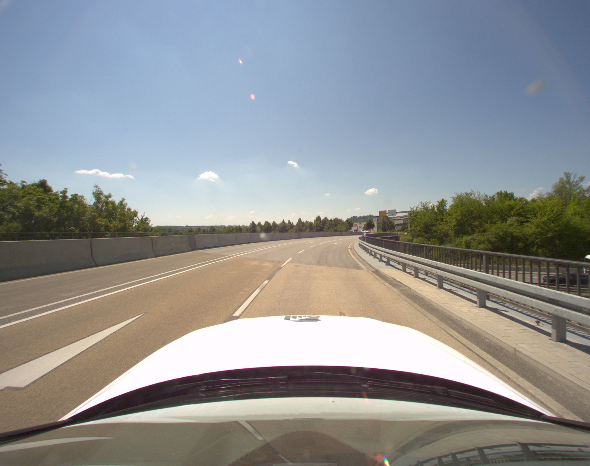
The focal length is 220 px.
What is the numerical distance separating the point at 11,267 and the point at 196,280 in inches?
234

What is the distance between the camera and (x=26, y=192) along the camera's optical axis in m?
13.5

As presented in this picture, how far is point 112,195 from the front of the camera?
1757 cm

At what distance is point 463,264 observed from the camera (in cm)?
520

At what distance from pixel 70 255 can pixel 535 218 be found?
5967cm

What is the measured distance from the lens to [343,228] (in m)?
79.3

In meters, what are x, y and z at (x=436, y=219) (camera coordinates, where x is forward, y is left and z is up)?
(58.69, -36.39, 3.10)

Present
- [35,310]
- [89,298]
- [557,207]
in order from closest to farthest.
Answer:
[35,310]
[89,298]
[557,207]

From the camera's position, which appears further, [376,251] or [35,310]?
[376,251]

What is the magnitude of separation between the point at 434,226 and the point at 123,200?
195 feet

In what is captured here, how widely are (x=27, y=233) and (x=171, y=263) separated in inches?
352

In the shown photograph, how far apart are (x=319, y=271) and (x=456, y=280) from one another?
15.9 ft

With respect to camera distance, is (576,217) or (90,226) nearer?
(90,226)

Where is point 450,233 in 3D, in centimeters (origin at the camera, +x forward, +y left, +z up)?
(5131, -3518, -42)

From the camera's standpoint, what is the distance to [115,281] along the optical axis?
22.0 ft

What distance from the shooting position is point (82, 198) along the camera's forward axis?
16250 mm

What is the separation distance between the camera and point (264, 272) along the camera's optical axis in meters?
8.58

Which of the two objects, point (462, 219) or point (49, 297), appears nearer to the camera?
point (49, 297)

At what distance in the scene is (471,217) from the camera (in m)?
48.6

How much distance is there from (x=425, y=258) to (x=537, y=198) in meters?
58.4

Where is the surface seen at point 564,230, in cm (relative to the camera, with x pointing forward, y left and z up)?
(3809, -4572, 25)

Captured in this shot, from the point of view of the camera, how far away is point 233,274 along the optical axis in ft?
26.3

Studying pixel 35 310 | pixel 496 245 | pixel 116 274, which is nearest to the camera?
pixel 35 310
